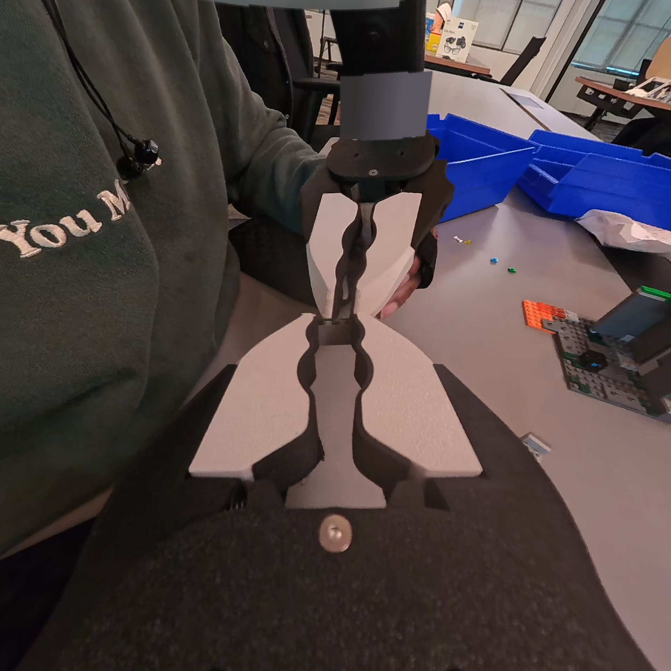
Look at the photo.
Question: How much further away from here is the orange plate @ (541,313) than the grey baseplate @ (610,366)? No need to be exact.
Answer: approx. 46 millimetres

Question: From this vantage point, how far off is pixel (420,29)? No need to be exact.
Answer: approx. 139 millimetres

Question: depth check: pixel (668,640) beyond the grey plate @ (334,334)? Reply YES or NO.
Answer: YES

Question: Which lies at the greater depth: pixel (528,112) or pixel (469,143)?
Answer: pixel (528,112)

Question: Compute the depth of pixel (207,114) in camera coordinates. No need to be exact.
Answer: approx. 239 millimetres

Question: Find which of pixel (454,152) and pixel (562,366) lies farther from the camera.
Answer: pixel (454,152)

